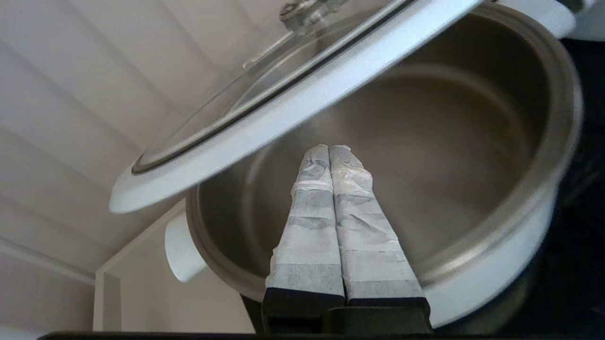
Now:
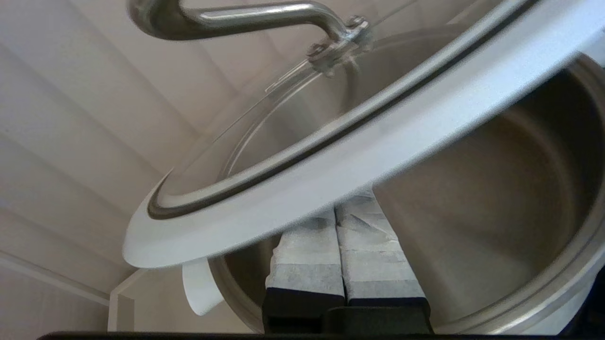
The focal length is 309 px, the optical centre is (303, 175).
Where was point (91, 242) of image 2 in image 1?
[74, 222]
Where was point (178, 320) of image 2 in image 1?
[166, 296]
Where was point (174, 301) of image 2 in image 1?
[160, 276]
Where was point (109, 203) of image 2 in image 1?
[91, 182]
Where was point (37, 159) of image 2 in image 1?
[11, 137]
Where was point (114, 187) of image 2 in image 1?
[94, 166]
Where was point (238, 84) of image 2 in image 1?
[217, 60]
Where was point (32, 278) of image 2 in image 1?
[15, 259]
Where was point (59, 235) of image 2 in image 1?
[40, 215]
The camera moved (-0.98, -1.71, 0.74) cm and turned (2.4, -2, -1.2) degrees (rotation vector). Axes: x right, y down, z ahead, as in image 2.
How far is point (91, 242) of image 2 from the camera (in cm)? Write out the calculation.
In image 1: (74, 222)
Lens distortion: small
With the camera's turn undone = (74, 222) rotated by (-2.4, 2, 1.2) degrees = (88, 229)
Disparity in y = 229 - 242 = -13 px
Pixels from centre = 229 - 175 = 54 px
Depth = (focal length · move down - pixels from centre · move ahead) / disparity = (309 · (-1.71) - 54 · 0.74) / (-13) = (-528.39 - 39.96) / (-13) = -568.35 / (-13) = 43.7 cm
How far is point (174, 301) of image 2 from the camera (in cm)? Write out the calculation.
In image 1: (160, 276)
Lens distortion: small
With the camera's turn undone = (160, 276) rotated by (-2.4, 2, 1.2) degrees = (169, 286)
Disparity in y = 286 - 301 = -15 px
Pixels from centre = 286 - 175 = 111 px
Depth = (focal length · move down - pixels from centre · move ahead) / disparity = (309 · (-1.71) - 111 · 0.74) / (-15) = (-528.39 - 82.14) / (-15) = -610.53 / (-15) = 40.7 cm
